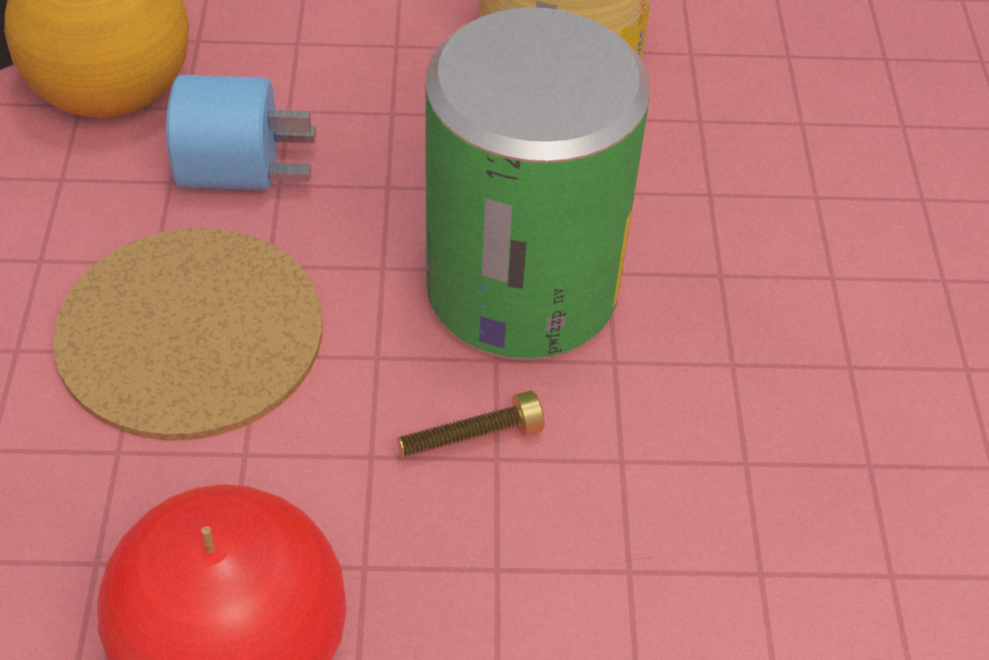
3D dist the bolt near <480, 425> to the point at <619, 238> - 81 mm.
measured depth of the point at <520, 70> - 472 mm.
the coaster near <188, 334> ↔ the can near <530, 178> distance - 153 mm.
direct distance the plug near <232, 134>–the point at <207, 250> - 46 mm.
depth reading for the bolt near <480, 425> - 504 mm.
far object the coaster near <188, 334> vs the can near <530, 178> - The coaster.
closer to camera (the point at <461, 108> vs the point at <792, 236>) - The point at <461, 108>.
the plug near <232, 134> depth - 554 mm.
